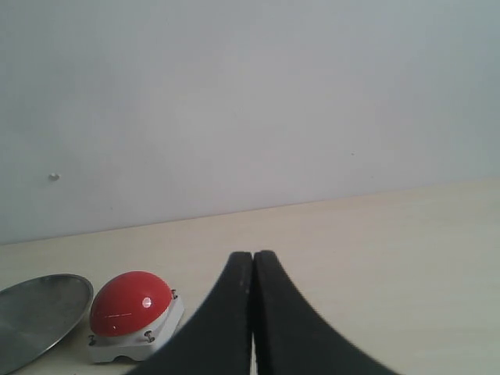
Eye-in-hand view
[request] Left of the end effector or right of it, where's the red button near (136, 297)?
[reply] In this image, the red button near (136, 297) sits on the gripper's left.
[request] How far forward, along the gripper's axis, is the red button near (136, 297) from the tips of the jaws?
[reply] Along the gripper's pointing direction, the red button near (136, 297) lies ahead of the fingertips by 240 mm.
